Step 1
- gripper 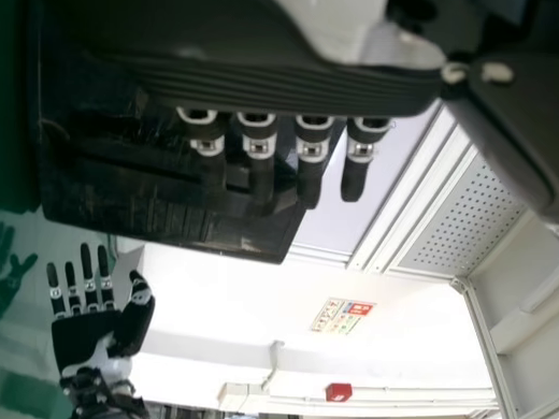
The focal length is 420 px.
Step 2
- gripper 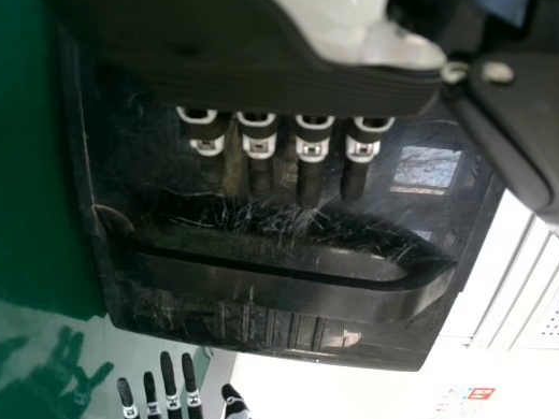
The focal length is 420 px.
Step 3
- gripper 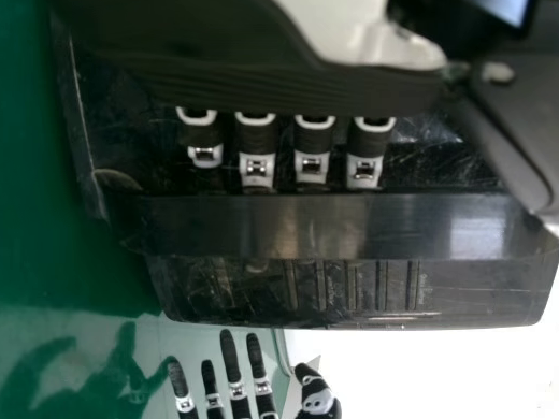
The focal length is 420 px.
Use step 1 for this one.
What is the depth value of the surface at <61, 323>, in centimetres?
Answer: around 35.5 centimeters
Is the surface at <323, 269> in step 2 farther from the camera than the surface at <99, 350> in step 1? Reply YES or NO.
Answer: NO
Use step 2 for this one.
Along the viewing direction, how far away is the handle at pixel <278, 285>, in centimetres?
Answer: around 21.2 centimeters
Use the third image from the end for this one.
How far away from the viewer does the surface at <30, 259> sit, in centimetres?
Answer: around 34.8 centimeters
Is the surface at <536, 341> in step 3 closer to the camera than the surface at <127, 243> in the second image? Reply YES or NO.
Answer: NO
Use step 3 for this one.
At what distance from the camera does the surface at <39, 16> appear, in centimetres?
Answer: around 15.1 centimeters
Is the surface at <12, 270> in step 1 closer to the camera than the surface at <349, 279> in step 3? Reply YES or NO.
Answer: NO
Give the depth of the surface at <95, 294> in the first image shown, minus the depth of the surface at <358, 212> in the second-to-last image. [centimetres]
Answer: 18.7 centimeters
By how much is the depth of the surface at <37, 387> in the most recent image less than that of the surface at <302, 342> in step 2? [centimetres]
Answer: 11.0 centimeters
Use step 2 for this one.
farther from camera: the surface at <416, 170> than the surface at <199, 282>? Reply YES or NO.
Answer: NO
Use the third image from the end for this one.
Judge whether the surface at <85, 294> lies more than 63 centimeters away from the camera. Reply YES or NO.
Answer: NO
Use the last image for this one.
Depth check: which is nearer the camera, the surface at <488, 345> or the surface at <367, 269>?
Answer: the surface at <367, 269>
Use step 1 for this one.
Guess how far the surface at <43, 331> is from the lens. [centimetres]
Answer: around 40.4 centimeters
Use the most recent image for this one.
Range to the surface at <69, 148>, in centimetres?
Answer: around 18.0 centimeters
